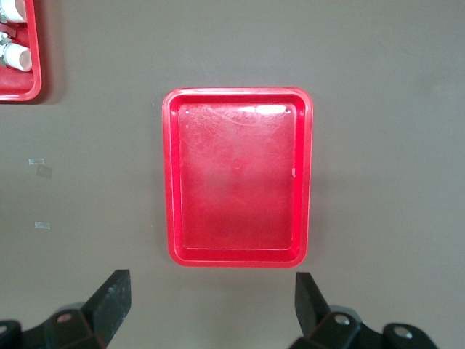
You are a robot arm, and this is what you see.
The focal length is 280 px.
- the red tray at <237, 143> width: 26.3 centimetres
